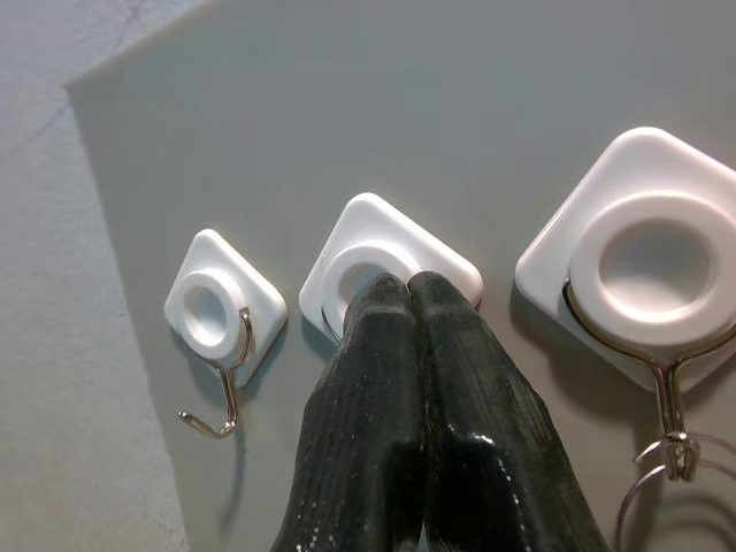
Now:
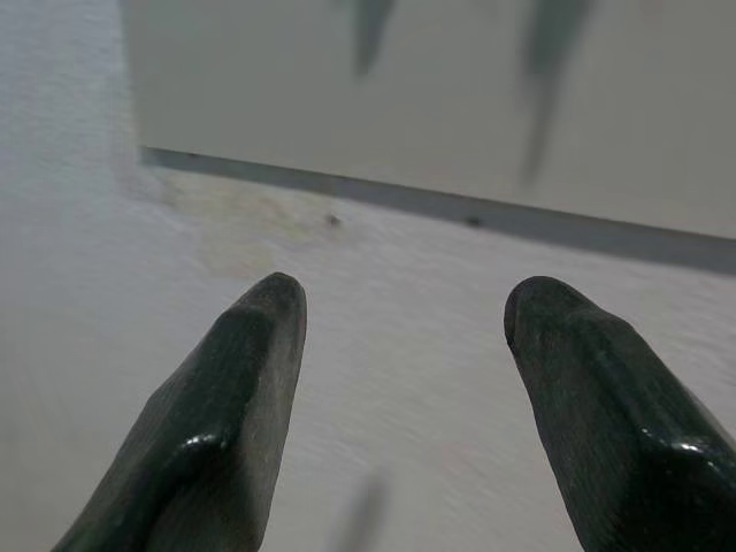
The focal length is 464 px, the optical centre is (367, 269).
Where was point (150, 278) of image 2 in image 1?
out of view
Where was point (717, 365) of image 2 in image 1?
out of view
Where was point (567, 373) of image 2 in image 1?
on the gripper
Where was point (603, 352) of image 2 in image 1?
on the gripper
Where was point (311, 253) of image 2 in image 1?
out of view
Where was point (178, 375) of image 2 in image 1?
on the gripper
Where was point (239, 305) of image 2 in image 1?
on the gripper
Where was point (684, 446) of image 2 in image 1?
on the gripper
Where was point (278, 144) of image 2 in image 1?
out of view
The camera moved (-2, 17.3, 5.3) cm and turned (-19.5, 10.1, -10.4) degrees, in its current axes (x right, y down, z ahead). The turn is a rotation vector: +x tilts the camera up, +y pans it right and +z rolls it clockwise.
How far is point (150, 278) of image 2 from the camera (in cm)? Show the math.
Match in image 1: out of view, so can't triangulate
Depth by eye ≈ 21.2 cm
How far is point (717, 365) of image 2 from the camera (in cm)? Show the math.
Match in image 1: out of view, so can't triangulate
Depth by eye ≈ 13.1 cm
